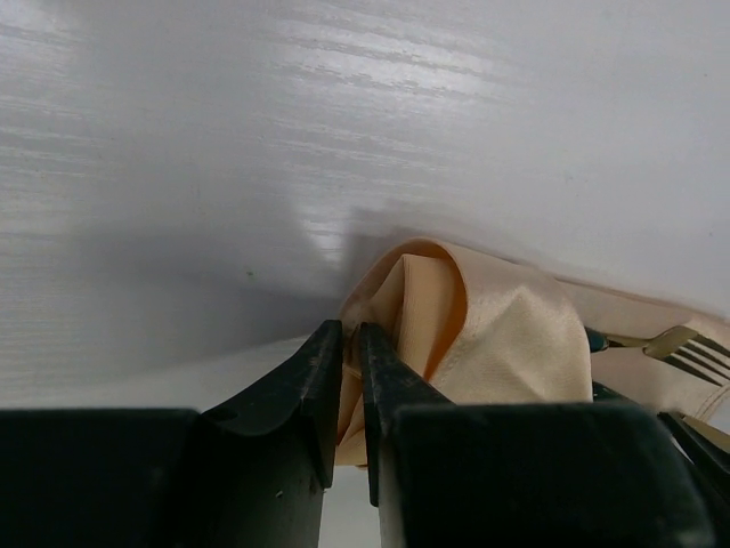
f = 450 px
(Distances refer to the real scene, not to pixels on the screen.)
the spot at pixel column 82, row 199 ↔ the spot at pixel column 518, row 87 distance: 12.8 cm
the spot at pixel column 705, row 125 vs the spot at pixel column 82, row 199 nearer: the spot at pixel column 82, row 199
the spot at pixel column 81, row 105 compared to the spot at pixel column 518, row 87, nearer: the spot at pixel column 81, row 105
distance the spot at pixel column 710, row 225 to the spot at pixel column 63, row 57: 26.0 cm
depth of the spot at pixel column 63, row 57: 9.5 cm
